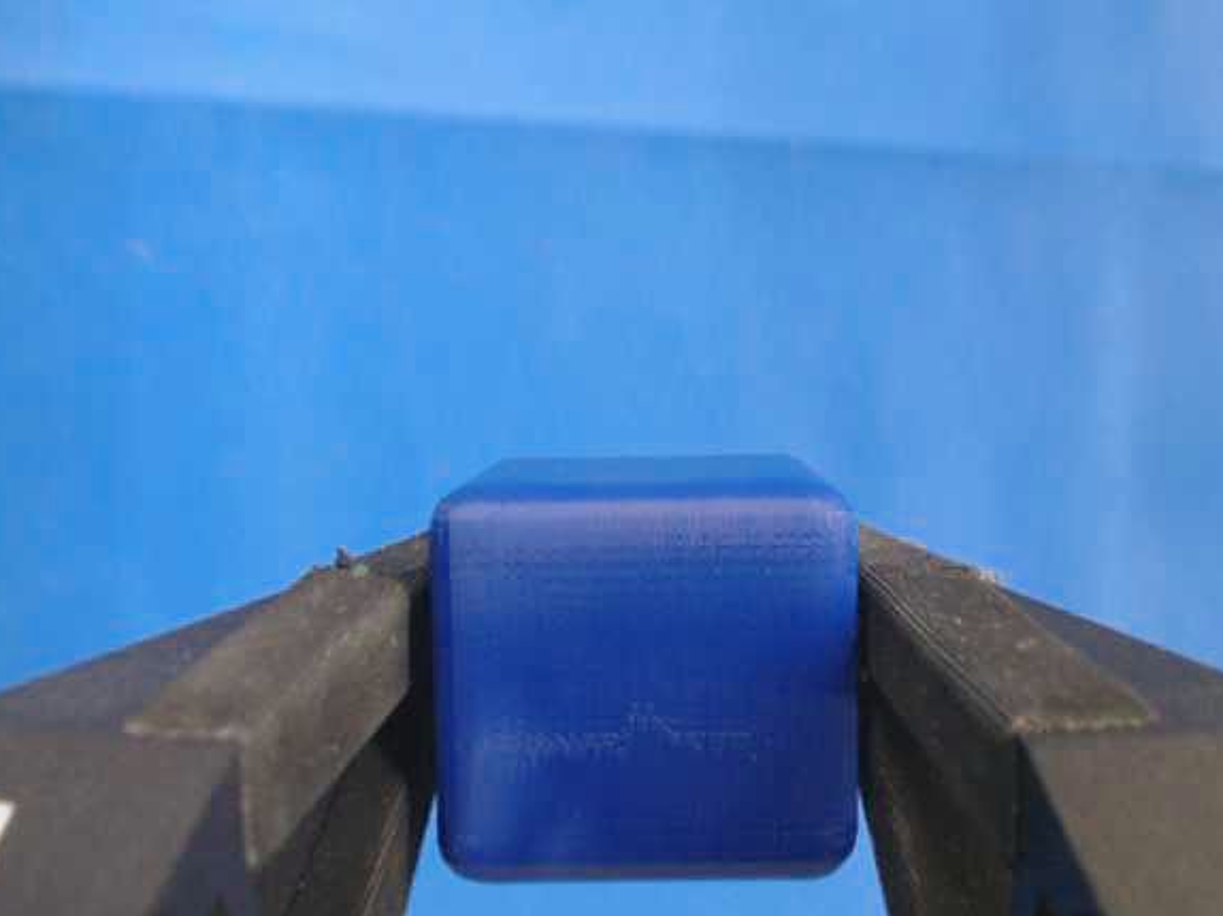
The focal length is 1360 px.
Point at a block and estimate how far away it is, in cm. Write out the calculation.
Pixel: (644, 667)
Endpoints: (434, 669), (855, 665)
Apparent size = √((855 - 434)² + (669 - 665)²) = 421 px
True size ≈ 4.0 cm
Depth = focal length × true size / apparent size = 1360 × 4.0 / 421 = 12.9 cm
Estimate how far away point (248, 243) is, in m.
0.346
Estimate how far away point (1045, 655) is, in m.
0.108
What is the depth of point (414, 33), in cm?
34.8
